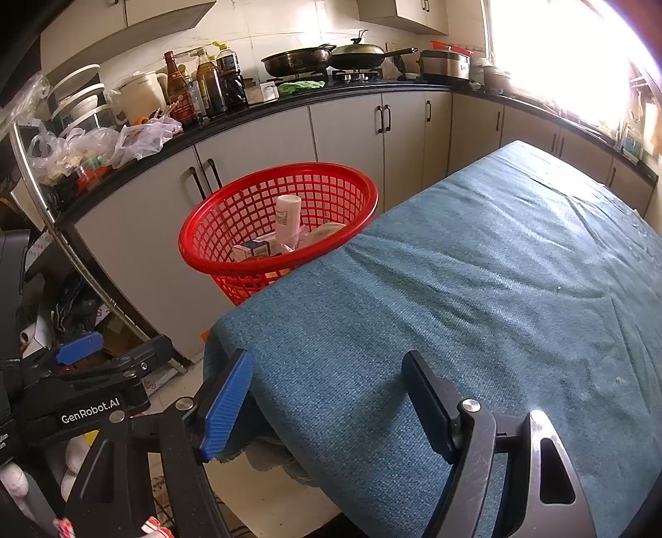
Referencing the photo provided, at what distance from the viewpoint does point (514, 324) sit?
0.411 feet

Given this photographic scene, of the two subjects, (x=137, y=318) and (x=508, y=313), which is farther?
(x=137, y=318)

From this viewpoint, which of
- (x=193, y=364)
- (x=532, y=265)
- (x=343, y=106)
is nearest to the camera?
(x=532, y=265)

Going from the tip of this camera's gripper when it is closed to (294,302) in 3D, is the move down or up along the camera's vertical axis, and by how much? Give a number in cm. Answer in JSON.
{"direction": "up", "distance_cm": 2.6}

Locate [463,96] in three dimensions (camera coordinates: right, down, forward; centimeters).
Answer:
(86.2, -119.1, 108.7)

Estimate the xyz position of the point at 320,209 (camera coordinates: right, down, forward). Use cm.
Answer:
(-0.7, -10.2, 33.0)

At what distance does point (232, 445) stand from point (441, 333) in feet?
0.672

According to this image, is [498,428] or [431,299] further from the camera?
[431,299]

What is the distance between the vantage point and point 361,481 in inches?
3.39

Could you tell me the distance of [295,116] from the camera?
2.234 ft

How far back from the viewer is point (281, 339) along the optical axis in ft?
0.462

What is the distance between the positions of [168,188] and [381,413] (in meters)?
0.710

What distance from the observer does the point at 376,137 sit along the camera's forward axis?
3.164ft

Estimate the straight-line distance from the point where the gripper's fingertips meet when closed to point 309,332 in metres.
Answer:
0.019

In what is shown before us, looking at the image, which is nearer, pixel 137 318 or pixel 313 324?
pixel 313 324

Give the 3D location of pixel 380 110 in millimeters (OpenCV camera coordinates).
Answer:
(232, -755, 887)

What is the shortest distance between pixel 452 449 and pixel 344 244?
155mm

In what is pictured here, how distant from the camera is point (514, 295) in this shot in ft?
0.457

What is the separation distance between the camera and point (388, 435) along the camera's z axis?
10.0 centimetres

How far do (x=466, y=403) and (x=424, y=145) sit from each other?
1.522 metres

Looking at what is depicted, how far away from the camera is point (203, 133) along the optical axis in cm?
52.8

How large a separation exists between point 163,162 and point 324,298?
63.4 centimetres

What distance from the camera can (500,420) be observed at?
6.4cm

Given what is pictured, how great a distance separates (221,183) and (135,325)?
0.552 meters

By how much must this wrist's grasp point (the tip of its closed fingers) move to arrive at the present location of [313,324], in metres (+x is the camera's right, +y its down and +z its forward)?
(-0.009, -0.014, 0.016)

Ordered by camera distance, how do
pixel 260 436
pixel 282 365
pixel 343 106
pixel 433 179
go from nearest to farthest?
pixel 282 365 < pixel 260 436 < pixel 343 106 < pixel 433 179

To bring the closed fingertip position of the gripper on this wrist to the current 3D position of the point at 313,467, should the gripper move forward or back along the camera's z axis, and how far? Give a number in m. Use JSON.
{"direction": "back", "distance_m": 0.030}
